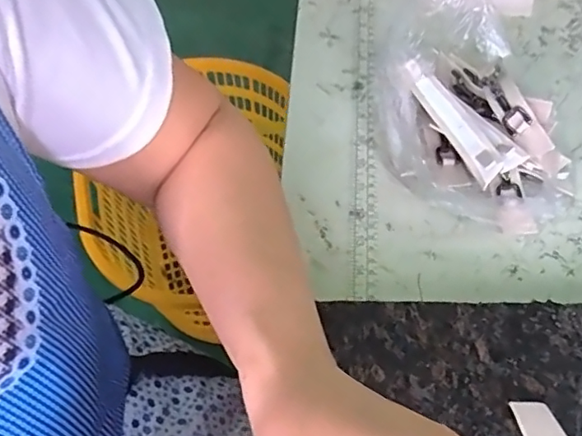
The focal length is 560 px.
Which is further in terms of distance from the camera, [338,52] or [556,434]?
[338,52]

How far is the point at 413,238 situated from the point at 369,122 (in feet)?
0.393

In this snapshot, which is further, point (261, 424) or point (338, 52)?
point (338, 52)

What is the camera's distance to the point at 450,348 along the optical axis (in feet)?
1.057

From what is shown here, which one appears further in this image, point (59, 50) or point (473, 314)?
point (473, 314)

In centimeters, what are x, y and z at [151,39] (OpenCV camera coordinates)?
(-6.5, -8.6, 29.8)

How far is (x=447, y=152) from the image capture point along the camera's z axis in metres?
0.441

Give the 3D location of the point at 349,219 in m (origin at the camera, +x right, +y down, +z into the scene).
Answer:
(0.046, 0.002, 0.418)

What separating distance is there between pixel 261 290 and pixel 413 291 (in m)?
0.158

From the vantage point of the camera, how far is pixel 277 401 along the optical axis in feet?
0.689

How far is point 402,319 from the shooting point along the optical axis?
33.7cm

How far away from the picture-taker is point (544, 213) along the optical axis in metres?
0.383

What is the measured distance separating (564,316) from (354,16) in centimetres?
37.2

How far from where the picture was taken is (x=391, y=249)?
40.0 cm

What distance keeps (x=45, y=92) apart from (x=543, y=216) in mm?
313

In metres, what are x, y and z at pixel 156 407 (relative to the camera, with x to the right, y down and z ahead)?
(-0.090, 0.132, 0.394)

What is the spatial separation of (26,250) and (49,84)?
6.9 centimetres

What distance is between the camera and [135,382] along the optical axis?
0.399m

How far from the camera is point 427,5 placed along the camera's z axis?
470 millimetres

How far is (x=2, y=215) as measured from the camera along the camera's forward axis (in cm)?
22.7

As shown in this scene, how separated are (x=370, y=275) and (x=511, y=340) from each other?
107 mm

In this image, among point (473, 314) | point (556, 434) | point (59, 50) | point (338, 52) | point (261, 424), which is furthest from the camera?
point (338, 52)

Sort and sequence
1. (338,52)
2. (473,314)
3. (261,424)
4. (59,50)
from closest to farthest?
(261,424)
(59,50)
(473,314)
(338,52)
